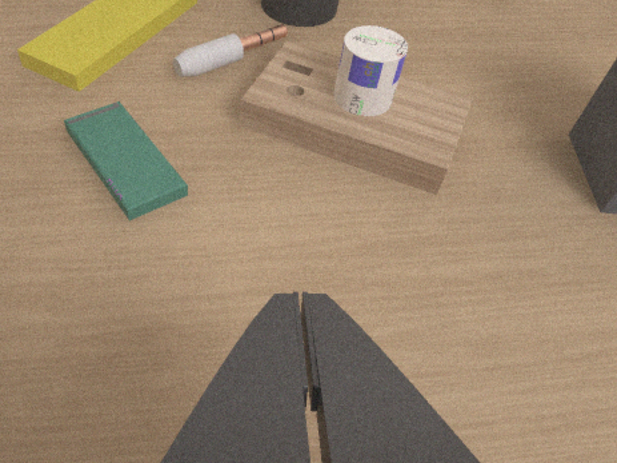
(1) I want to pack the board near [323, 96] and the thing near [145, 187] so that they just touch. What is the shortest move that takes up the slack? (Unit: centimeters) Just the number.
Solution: 4.0
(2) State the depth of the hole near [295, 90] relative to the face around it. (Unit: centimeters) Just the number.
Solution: 0.5
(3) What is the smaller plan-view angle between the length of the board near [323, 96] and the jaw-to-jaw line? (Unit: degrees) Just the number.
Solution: 25
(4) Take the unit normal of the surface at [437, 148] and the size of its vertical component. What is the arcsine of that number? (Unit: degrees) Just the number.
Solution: 90
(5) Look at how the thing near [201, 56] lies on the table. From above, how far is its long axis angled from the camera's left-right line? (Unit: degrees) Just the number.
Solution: 39
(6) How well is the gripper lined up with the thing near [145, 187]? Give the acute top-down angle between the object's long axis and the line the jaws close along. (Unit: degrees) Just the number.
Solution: 56
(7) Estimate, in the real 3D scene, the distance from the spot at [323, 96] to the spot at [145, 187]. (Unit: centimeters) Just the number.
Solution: 8.6
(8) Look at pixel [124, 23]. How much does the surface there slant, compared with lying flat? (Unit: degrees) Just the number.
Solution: 0
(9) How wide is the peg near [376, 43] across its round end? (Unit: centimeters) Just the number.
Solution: 2.5
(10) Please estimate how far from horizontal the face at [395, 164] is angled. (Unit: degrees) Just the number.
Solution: 90
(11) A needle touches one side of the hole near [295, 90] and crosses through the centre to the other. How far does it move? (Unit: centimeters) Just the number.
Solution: 0.8
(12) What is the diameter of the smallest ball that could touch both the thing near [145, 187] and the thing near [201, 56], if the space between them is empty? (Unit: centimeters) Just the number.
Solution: 3.4
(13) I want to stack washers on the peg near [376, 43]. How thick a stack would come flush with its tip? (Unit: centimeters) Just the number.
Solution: 2.6
